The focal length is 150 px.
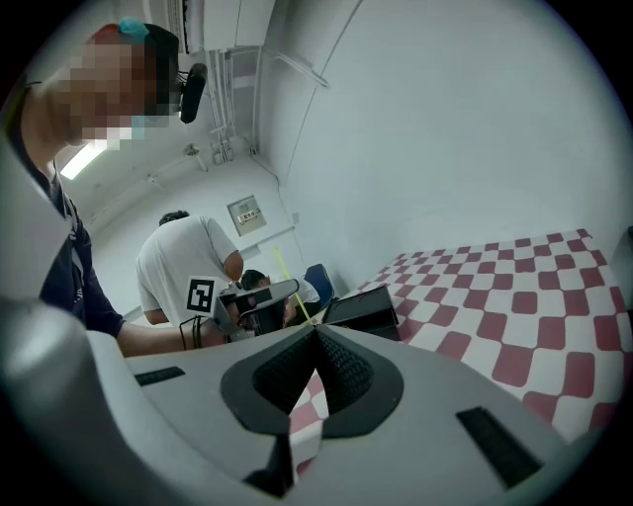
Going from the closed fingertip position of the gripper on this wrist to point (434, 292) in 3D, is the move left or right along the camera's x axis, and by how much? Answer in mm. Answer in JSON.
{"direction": "right", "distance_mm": 422}

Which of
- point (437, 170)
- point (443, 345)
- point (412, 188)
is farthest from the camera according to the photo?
point (412, 188)

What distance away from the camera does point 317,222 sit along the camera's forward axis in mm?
1827

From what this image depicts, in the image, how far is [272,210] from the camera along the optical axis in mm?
2371

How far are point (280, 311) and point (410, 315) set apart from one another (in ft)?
1.31

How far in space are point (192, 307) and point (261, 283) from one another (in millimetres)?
1240

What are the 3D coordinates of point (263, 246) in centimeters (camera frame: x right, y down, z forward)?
(-83.7, -8.7, 229.7)

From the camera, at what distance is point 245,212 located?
2.22 meters

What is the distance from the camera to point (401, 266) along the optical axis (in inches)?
30.64

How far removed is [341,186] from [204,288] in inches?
46.81

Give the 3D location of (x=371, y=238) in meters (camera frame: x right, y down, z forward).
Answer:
(0.442, -0.108, 1.157)

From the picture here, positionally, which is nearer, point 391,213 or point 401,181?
point 401,181

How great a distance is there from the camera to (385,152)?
699 mm

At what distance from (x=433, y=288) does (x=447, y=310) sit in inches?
5.61

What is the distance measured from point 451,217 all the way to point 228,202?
8.725 ft

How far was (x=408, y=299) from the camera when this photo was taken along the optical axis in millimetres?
481

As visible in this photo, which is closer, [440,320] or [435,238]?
[440,320]

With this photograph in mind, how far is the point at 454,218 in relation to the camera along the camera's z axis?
1.798 feet

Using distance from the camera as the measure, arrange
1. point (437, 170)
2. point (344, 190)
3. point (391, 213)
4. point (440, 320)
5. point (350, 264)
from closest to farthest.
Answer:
point (440, 320)
point (437, 170)
point (391, 213)
point (344, 190)
point (350, 264)

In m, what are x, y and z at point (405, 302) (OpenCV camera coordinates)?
(0.320, 0.184, 0.479)

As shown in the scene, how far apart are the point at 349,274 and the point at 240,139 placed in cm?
259.7

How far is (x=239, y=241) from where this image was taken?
7.095 ft

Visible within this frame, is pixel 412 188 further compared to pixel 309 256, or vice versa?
pixel 309 256

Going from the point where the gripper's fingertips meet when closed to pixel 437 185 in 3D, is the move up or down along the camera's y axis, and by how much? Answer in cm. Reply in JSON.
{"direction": "up", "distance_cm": 36.5}

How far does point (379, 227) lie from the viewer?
102.5cm

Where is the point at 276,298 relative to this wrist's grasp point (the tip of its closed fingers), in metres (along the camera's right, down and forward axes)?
(-0.058, 0.023, 0.126)

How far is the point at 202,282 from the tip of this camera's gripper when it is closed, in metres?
0.20
